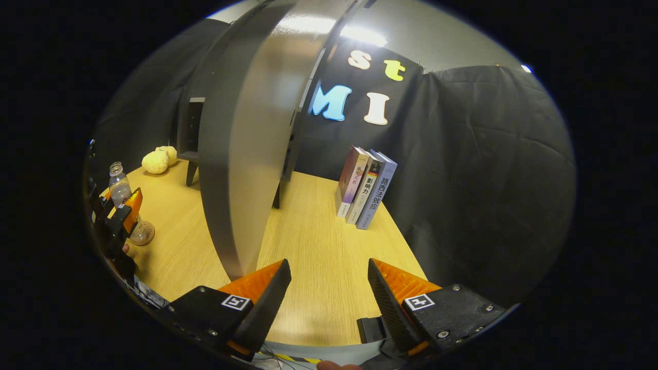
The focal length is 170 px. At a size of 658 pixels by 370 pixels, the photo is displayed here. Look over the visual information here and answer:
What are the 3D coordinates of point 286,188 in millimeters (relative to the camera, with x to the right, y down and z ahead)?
(-164, 0, 609)

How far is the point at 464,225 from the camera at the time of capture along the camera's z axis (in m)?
0.569

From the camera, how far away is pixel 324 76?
2.707ft

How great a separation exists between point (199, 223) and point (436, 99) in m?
1.382

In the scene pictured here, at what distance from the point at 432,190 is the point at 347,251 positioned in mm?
633

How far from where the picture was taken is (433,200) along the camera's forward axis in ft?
2.448

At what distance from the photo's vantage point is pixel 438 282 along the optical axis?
59.1cm

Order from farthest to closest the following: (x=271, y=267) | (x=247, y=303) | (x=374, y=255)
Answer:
(x=374, y=255) → (x=271, y=267) → (x=247, y=303)

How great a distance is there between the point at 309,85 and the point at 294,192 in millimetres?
418

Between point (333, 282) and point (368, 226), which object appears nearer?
point (333, 282)

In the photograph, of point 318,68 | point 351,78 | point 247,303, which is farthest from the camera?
point 351,78

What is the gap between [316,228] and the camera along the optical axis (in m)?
0.465

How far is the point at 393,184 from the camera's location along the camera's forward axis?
960mm

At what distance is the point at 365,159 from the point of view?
43.3 centimetres

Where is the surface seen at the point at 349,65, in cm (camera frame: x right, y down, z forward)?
(13.8, -99.4, 84.4)

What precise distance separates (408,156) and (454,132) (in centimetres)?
34.6

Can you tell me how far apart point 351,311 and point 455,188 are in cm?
76.0

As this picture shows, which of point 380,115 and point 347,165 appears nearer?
point 347,165

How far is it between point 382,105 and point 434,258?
110.0cm

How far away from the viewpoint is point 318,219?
1.662 feet

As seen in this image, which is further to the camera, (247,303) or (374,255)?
(374,255)

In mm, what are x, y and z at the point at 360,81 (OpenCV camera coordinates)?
(206, -828, 883)

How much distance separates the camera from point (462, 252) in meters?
0.544
